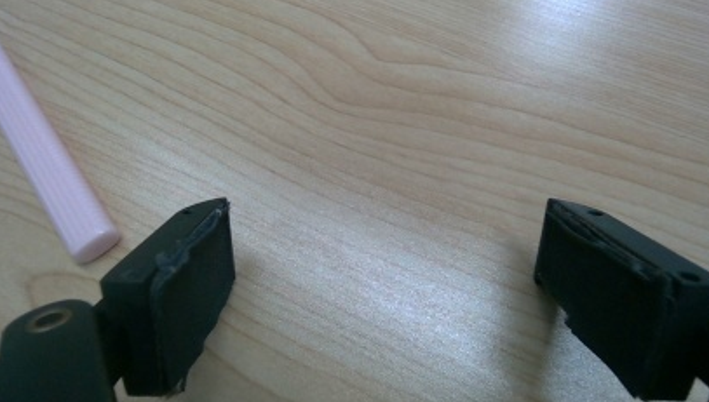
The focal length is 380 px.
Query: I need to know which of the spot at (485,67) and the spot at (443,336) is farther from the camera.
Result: The spot at (485,67) is farther.
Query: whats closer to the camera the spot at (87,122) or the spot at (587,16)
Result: The spot at (87,122).
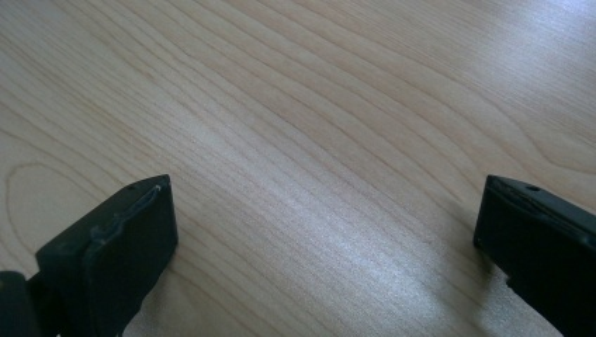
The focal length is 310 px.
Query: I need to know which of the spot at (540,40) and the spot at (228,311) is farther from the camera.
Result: The spot at (540,40) is farther.
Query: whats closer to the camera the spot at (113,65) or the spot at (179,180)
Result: The spot at (179,180).
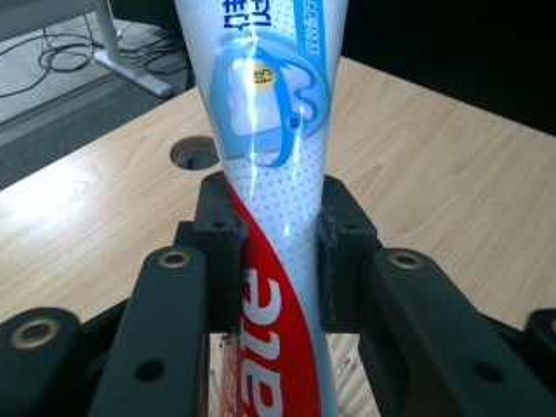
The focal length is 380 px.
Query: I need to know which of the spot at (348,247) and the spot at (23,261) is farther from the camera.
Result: The spot at (23,261) is farther.
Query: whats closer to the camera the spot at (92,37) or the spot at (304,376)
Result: The spot at (304,376).
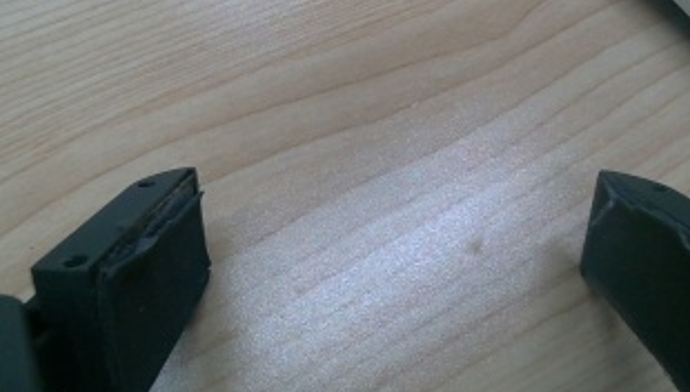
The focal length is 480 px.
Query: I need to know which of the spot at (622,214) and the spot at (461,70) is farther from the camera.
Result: The spot at (461,70) is farther.
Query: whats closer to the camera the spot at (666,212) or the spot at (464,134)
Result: The spot at (666,212).
